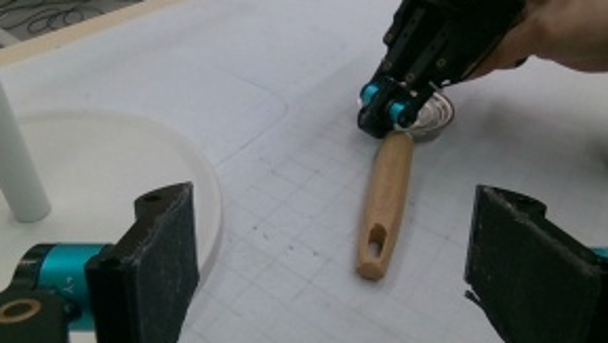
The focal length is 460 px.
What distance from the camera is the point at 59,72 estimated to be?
0.383m

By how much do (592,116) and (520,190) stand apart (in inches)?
5.91

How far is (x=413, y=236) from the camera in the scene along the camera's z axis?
0.893 feet

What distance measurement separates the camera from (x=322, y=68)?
42.9 cm

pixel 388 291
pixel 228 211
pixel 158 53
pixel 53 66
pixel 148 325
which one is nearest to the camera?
pixel 148 325

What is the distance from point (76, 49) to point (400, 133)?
12.00 inches

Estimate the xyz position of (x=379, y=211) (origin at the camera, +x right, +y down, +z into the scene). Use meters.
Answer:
(0.043, 0.023, 0.263)

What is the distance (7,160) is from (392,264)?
20.5 centimetres

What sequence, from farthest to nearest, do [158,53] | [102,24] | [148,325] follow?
[102,24] > [158,53] > [148,325]

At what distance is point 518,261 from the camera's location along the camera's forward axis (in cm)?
8.6

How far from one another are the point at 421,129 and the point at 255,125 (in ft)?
0.410

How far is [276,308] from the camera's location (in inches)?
8.85

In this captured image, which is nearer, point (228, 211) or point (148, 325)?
point (148, 325)

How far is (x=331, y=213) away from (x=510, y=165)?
149 mm

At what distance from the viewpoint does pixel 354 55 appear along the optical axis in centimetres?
45.6

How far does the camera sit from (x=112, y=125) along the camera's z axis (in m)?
0.313

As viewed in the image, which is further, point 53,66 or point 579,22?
point 53,66

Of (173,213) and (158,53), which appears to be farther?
(158,53)

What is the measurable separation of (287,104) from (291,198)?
11.4 cm

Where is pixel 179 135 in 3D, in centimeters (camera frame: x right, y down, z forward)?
(-8.5, -2.4, 31.0)

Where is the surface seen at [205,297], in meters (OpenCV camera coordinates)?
(-0.050, 0.064, 0.225)

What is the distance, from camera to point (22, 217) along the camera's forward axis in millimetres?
235

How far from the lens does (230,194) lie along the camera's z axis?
285mm
